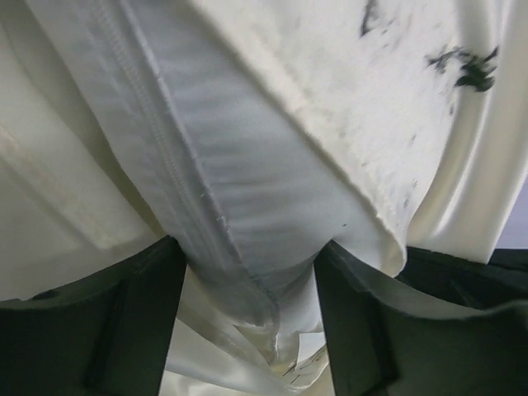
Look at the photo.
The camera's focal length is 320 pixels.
Please say whether the cream pillowcase located at column 329, row 100 lies to the right of the robot's hand. Return a boolean.
true
How far forward until the jaws are level with the cream pillowcase located at column 329, row 100 (mm)? No need to be exact.
32
Robot, is the white pillow located at column 247, row 190 under 90 mm from your finger tips? Return a boolean.
true
